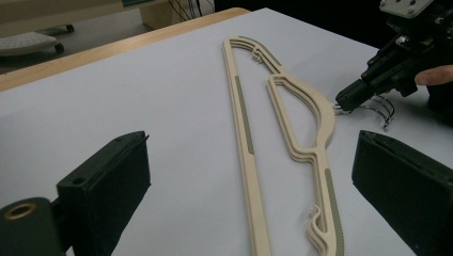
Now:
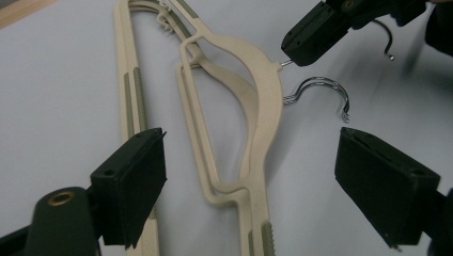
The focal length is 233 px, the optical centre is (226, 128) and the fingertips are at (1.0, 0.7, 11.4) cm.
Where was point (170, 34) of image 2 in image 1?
[259, 63]
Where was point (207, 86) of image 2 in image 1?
[288, 97]
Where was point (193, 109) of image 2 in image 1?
[280, 110]
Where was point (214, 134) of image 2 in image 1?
[294, 123]
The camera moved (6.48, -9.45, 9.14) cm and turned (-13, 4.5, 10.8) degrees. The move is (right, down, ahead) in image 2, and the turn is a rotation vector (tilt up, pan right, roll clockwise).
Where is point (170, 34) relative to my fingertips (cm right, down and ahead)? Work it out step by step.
In image 1: (259, 63)
Lens distortion: small
Corrected for the turn = (259, 63) rotated by (13, -4.5, -10.8) degrees = (224, -2)
Shift in x = 224 - 170 = 54 px
Pixels from centre = 224 - 226 = -2 px
Depth = (focal length * move right - pixels from centre * move ahead) / shift = (233 * 6.48 - (-2) * 9.14) / 54 = (1509.84 - (-18.28)) / 54 = 1528.12 / 54 = 28.3 cm
Right of the camera = (x - centre x) * depth / focal length = (170 - 226) * 28.3 / 233 = -6.8 cm
Down from the camera = (y - centre y) * depth / focal length = (34 - 128) * 28.3 / 233 = -11.4 cm
From the fingertips = (right, down, depth) - fingertips = (-6.8, -11.4, 28.3) - (1.0, 0.7, 11.4) = (-7.8, -12.1, 16.9) cm
Between the fingers? no
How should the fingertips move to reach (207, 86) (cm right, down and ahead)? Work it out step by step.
In image 1: (288, 97)
Lens distortion: small
Corrected for the turn = (288, 97) rotated by (13, -4.5, -10.8) degrees = (260, 32)
Shift in y = 32 - 86 = -54 px
Pixels from centre = 32 - 128 = -96 px
Depth = (focal length * move down - pixels from centre * move ahead) / shift = (233 * (-9.45) - (-96) * 9.14) / (-54) = (-2201.85 - (-877.44)) / (-54) = -1324.41 / (-54) = 24.5 cm
Right of the camera = (x - centre x) * depth / focal length = (207 - 226) * 24.5 / 233 = -2.0 cm
Down from the camera = (y - centre y) * depth / focal length = (86 - 128) * 24.5 / 233 = -4.4 cm
From the fingertips = (right, down, depth) - fingertips = (-2.0, -4.4, 24.5) - (1.0, 0.7, 11.4) = (-3.0, -5.1, 13.1) cm
Between the fingers? no
